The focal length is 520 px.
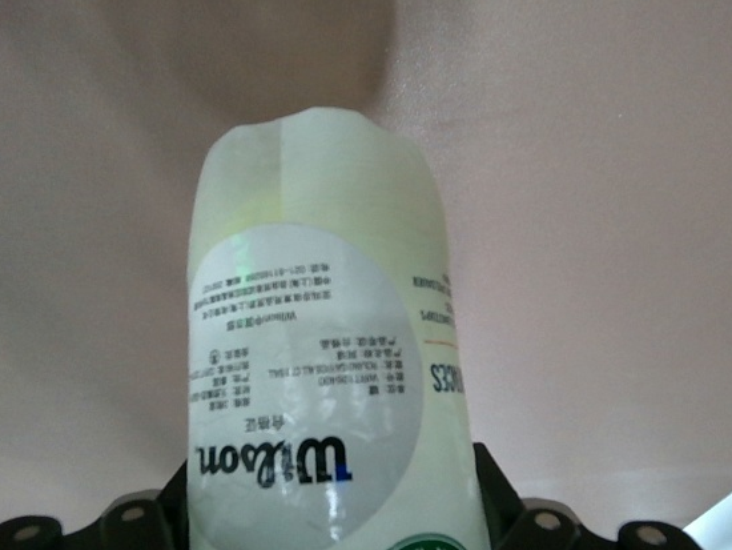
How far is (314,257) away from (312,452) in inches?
1.58

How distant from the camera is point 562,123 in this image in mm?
199

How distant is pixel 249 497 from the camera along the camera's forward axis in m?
0.103

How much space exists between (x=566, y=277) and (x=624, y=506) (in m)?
0.471

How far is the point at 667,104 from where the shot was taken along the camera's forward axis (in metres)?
0.194

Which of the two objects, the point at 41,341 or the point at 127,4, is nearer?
the point at 127,4

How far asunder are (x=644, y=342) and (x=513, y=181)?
0.175 metres

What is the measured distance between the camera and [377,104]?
190 millimetres

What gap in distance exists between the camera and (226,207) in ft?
0.400

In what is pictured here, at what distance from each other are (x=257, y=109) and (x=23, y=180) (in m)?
0.101

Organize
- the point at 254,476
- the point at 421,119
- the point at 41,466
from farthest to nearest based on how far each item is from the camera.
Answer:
the point at 41,466 → the point at 421,119 → the point at 254,476

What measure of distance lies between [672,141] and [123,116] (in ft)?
0.704

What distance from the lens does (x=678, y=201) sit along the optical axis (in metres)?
0.233

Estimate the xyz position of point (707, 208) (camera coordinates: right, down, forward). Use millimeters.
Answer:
(160, -31, 237)

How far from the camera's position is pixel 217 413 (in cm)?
11.0

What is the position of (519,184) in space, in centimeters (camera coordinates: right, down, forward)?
(6.6, -3.9, 22.1)

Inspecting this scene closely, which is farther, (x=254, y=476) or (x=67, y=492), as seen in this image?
(x=67, y=492)

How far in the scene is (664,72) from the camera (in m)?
0.184

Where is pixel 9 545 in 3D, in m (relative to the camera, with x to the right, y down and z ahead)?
(-0.069, 0.052, 0.100)

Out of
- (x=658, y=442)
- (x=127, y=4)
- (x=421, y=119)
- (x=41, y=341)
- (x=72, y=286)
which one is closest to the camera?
(x=127, y=4)

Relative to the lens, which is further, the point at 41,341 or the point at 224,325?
the point at 41,341

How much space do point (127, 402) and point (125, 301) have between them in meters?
0.111

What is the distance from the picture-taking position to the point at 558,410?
0.389 meters
